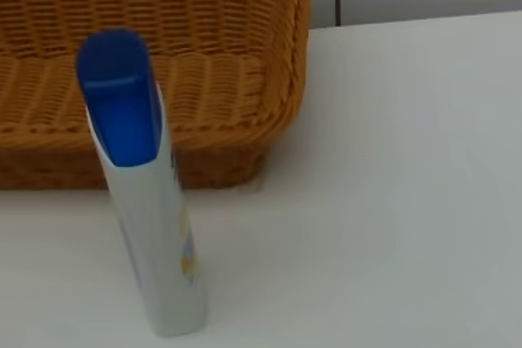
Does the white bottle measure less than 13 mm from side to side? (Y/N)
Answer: N
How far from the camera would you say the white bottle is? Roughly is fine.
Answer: 357 mm
